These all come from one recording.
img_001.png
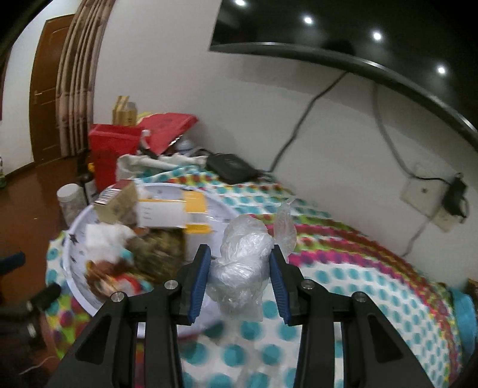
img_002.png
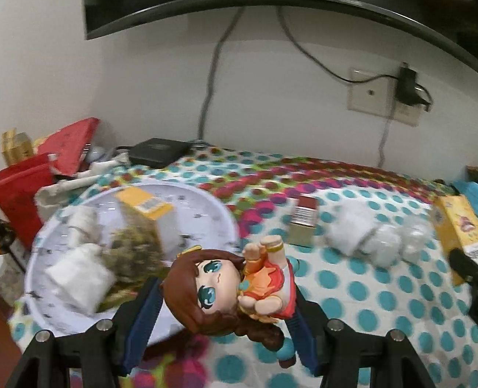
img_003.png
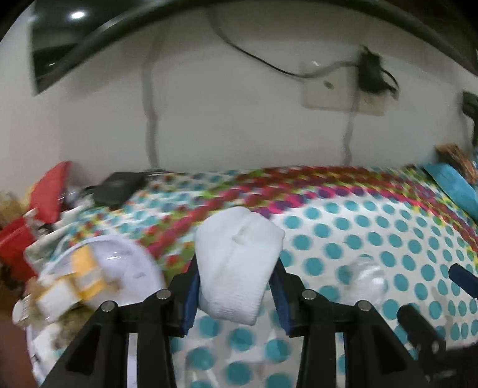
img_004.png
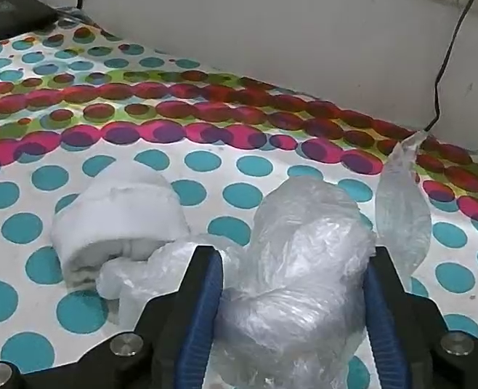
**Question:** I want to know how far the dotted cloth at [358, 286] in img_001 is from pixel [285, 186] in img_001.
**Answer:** approximately 29.2 centimeters

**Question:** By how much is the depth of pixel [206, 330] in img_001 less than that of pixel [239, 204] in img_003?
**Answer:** 14.4 centimeters

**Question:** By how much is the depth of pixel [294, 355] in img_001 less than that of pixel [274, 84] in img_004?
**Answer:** 28.0 centimeters

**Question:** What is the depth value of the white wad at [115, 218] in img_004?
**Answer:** approximately 18.9 centimeters

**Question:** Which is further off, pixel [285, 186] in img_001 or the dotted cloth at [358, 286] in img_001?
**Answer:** pixel [285, 186] in img_001

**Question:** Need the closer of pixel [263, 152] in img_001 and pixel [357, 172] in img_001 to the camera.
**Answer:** pixel [357, 172] in img_001

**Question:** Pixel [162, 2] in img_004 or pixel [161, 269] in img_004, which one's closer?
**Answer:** pixel [161, 269] in img_004

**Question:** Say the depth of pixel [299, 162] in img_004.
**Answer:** approximately 31.0 centimeters

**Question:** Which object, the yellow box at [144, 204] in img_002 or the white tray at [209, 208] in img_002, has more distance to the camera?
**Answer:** the white tray

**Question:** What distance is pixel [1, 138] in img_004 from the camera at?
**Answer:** approximately 28.8 centimeters

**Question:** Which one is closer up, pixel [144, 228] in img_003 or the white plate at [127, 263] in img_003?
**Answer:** the white plate at [127, 263] in img_003

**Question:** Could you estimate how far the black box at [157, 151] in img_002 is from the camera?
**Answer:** approximately 43.9 centimeters

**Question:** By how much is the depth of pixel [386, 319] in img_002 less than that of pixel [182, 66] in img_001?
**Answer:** 35.1 centimeters

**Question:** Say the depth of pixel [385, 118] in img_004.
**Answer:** approximately 38.4 centimeters

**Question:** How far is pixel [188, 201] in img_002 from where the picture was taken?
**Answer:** approximately 30.4 centimeters

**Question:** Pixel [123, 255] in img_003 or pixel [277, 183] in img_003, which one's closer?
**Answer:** pixel [123, 255] in img_003

